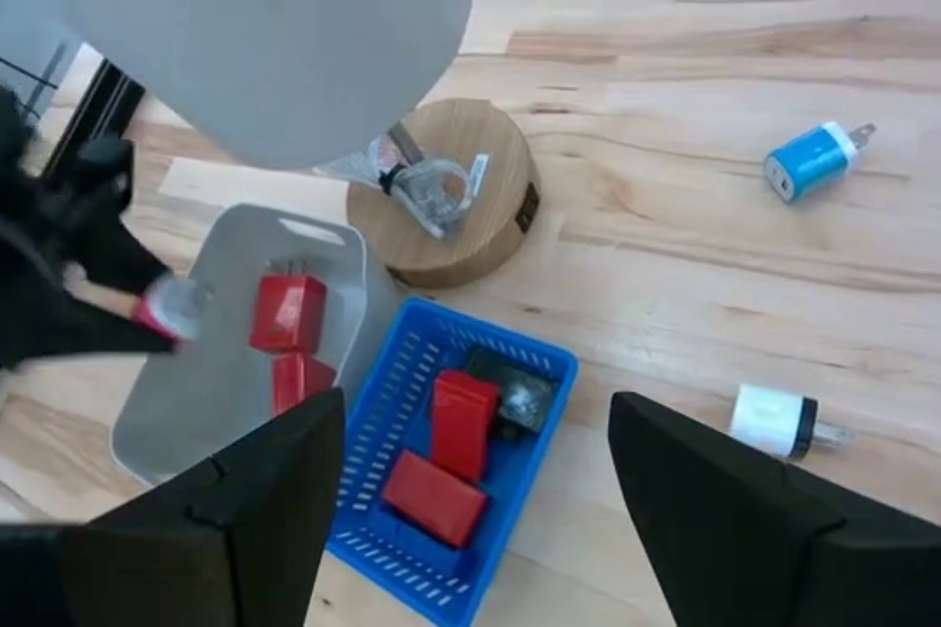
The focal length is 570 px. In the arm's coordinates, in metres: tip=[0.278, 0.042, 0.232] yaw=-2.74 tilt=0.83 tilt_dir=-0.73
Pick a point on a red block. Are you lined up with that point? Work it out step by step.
Red block: pixel (438, 502)
Spot straight below the gripper: (627, 493)
Error right in the image: about -0.106 m
Error up in the image: about -0.004 m
Image right, in the arm's axes = (cos(yaw), sin(yaw)) = (cos(-2.74), sin(-2.74)) = (-0.920, -0.391)
Image up, in the arm's axes = (-sin(yaw), cos(yaw)) = (0.391, -0.920)
Move = error right * image right + error up * image up = -0.106 * (-0.920, -0.391) + (-0.004) * (0.391, -0.920) = (0.096, 0.045) m
New position = tip + move = (0.278, 0.042) + (0.096, 0.045) = (0.374, 0.087) m
Distance to move = sqrt(0.096^2 + 0.045^2) = 0.106 m
Lined up (within 0.02 m)? 0.106 >= 0.02, so no
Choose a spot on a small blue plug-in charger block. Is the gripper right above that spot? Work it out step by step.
Small blue plug-in charger block: pixel (811, 162)
Spot straight below the gripper: (627, 493)
Error right in the image: about 0.120 m
Error up in the image: about 0.171 m
Image right, in the arm's axes = (cos(yaw), sin(yaw)) = (cos(-2.74), sin(-2.74)) = (-0.920, -0.391)
Image up, in the arm's axes = (-sin(yaw), cos(yaw)) = (0.391, -0.920)
Move = error right * image right + error up * image up = 0.120 * (-0.920, -0.391) + 0.171 * (0.391, -0.920) = (-0.044, -0.204) m
New position = tip + move = (0.278, 0.042) + (-0.044, -0.204) = (0.234, -0.162) m
Distance to move = sqrt((-0.044)^2 + (-0.204)^2) = 0.209 m
Lined up (within 0.02 m)? 0.209 >= 0.02, so no
